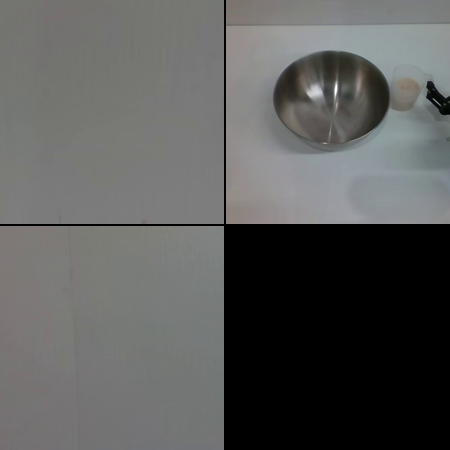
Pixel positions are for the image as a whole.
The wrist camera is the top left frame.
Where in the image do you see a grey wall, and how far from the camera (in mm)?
(100, 87), 428 mm

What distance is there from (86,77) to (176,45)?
89 mm

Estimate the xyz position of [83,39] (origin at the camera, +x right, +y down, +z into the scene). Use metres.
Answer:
(-0.027, -0.068, 0.427)

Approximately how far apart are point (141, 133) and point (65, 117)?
7.8 cm

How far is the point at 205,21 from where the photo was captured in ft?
1.304

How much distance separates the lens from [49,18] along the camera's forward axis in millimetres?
432

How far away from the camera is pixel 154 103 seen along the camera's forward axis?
41.8 centimetres

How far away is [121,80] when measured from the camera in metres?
0.423

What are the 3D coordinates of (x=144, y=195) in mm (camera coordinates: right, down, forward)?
(31, 80, 430)

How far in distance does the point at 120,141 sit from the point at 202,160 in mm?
78

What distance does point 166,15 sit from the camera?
405 mm

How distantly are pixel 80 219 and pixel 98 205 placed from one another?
0.98 inches

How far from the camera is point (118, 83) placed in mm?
423

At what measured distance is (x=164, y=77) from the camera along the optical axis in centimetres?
41.2

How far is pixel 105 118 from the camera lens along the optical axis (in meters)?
0.431
